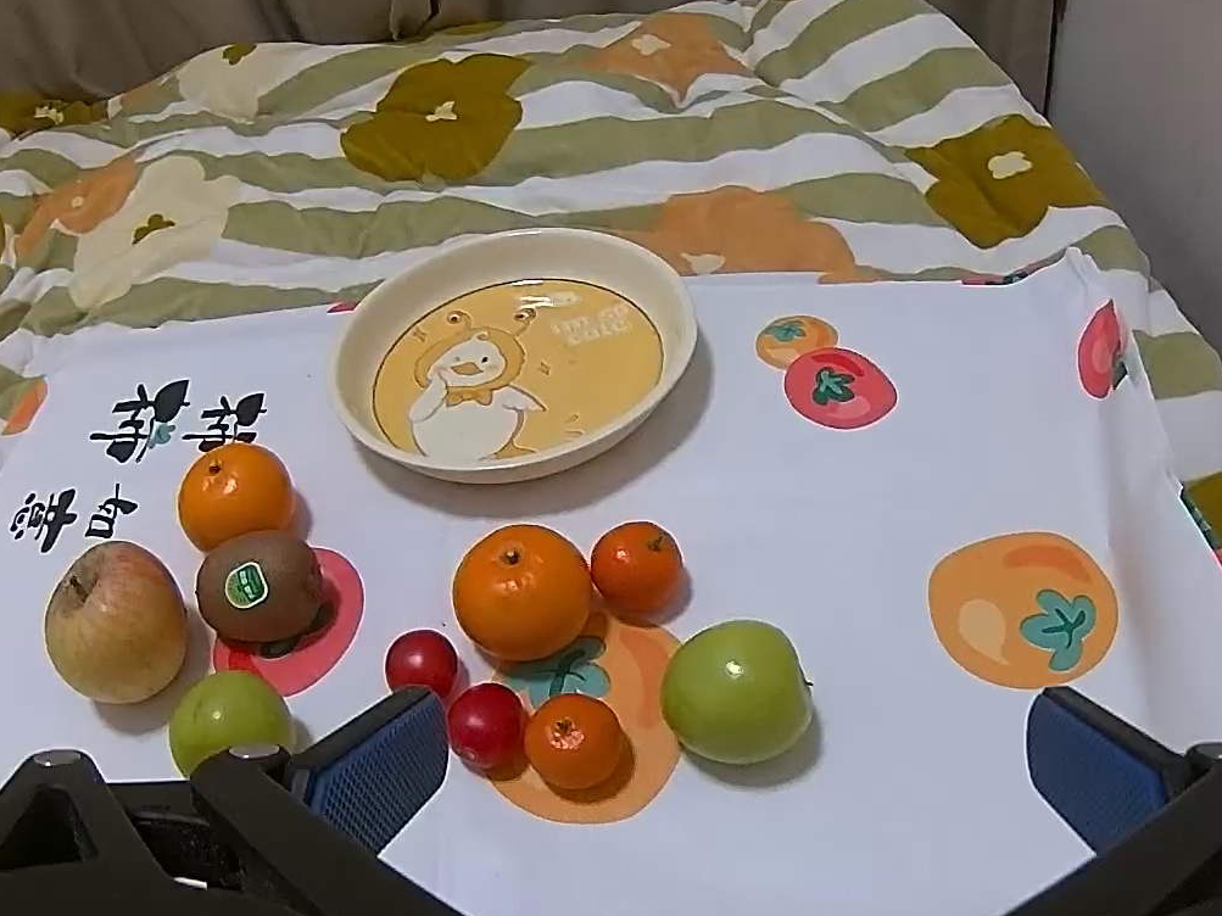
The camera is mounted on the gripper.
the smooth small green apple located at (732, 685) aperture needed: 5.5 cm
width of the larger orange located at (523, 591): 5.7 cm
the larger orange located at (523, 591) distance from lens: 35.4 cm
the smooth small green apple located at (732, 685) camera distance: 31.9 cm
